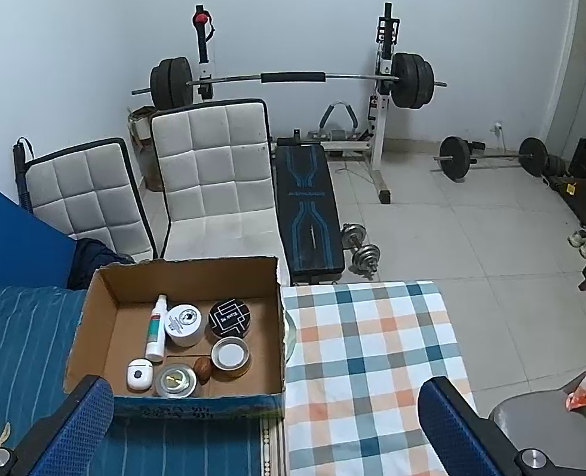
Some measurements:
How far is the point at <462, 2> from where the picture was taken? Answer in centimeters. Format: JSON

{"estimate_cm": 174.5}

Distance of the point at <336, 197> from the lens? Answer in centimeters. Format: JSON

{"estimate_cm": 212.5}

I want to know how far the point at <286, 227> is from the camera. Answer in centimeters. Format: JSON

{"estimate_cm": 170.9}

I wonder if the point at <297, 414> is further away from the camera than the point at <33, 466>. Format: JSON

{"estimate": true}

